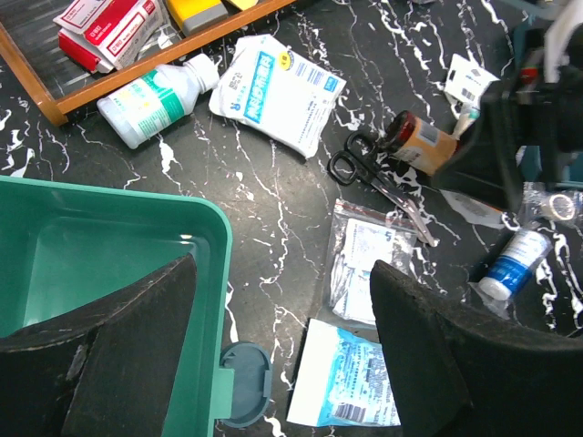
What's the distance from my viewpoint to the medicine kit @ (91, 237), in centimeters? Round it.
30 centimeters
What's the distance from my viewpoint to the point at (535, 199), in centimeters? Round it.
40 centimeters
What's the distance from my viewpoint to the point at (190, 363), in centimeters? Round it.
31 centimeters
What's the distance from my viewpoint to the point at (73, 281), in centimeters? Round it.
29 centimeters
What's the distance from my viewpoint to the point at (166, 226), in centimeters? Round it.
31 centimeters
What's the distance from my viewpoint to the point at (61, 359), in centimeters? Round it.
6 centimeters
